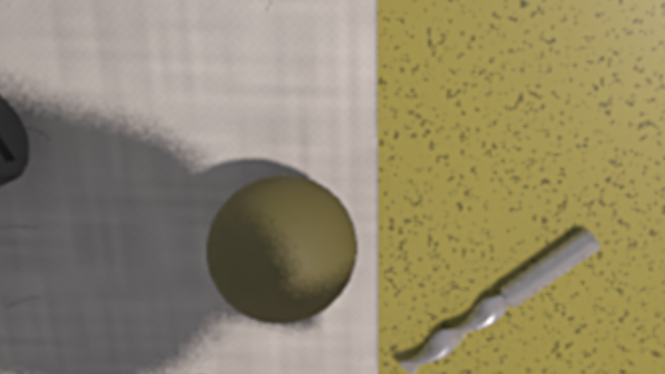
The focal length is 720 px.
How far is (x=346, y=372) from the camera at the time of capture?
0.233m

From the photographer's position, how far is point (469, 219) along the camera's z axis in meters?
0.208

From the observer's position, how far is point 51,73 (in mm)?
212

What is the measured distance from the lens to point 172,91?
209 millimetres

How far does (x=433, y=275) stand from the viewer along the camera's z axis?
21.6 centimetres

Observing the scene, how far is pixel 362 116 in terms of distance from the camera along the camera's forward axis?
203 millimetres

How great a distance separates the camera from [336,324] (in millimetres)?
228

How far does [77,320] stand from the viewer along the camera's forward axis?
24.1 cm

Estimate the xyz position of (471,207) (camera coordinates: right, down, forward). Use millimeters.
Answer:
(41, 6, 207)

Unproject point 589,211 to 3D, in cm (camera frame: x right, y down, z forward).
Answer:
(7.4, 0.7, 20.2)

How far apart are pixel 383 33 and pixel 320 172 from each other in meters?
0.044
